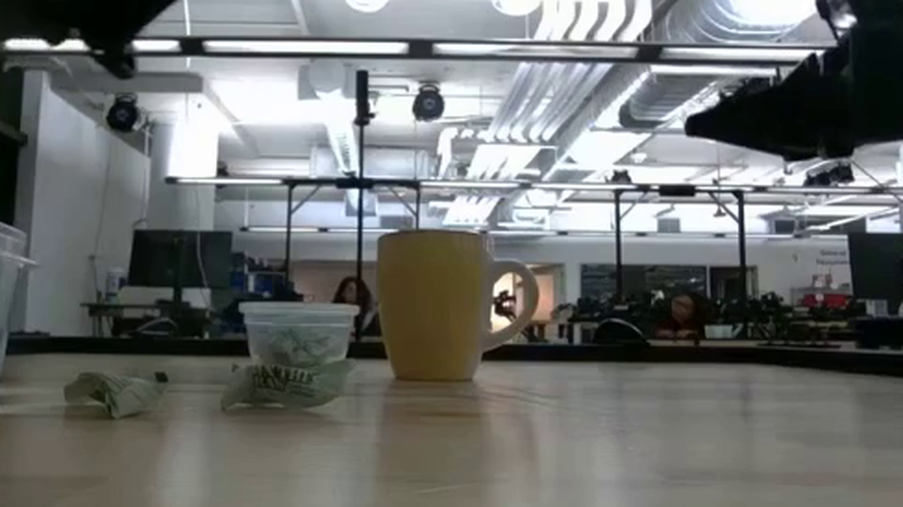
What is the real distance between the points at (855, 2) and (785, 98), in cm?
6.4
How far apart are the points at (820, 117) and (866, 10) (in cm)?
7.2
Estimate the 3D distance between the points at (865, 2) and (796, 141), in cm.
9.0
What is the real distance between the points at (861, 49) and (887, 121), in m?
0.040
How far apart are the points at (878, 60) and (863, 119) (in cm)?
3.0
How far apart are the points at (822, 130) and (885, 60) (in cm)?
6.1
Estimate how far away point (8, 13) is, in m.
0.367
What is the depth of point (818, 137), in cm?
36.8
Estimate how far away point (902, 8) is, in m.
0.352
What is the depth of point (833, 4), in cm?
39.5
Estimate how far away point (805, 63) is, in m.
0.371
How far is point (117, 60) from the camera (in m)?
0.443
